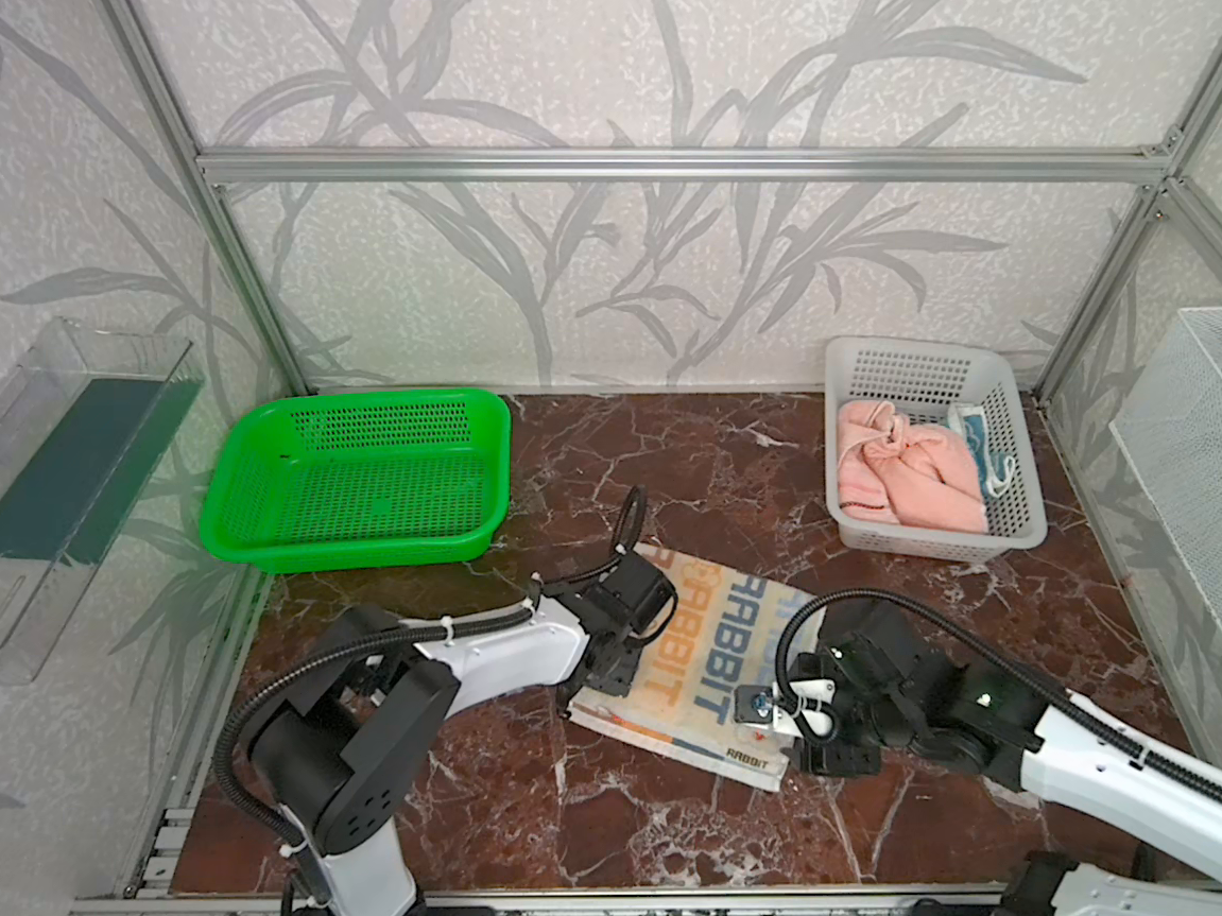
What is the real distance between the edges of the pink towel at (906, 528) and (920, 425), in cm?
14.6
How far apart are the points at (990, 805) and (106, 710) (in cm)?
95.4
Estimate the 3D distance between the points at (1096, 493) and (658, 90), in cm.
85.0
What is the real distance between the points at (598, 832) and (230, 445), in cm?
70.8
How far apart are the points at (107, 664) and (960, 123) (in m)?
1.159
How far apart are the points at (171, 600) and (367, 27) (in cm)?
70.8
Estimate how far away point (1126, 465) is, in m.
0.898
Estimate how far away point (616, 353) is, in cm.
123.5
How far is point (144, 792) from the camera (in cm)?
89.3
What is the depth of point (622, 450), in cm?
117.3
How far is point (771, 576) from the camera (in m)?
1.024
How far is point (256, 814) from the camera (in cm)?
49.4
